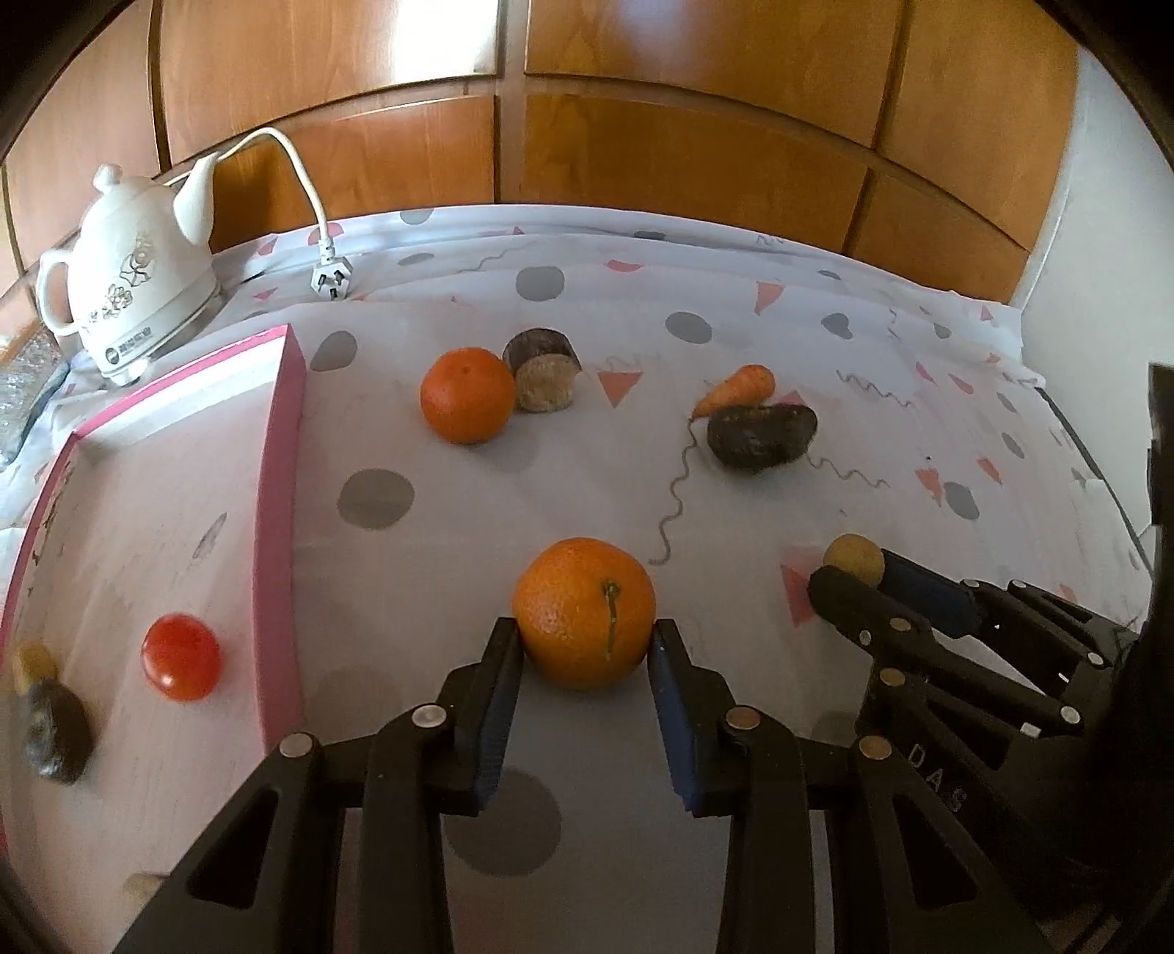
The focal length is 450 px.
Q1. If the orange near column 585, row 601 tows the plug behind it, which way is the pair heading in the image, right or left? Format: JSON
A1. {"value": "right"}

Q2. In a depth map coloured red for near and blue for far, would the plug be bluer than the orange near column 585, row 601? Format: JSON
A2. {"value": "yes"}

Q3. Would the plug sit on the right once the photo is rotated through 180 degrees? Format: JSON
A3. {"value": "yes"}

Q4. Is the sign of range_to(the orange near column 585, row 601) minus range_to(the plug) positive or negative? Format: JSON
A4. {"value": "negative"}

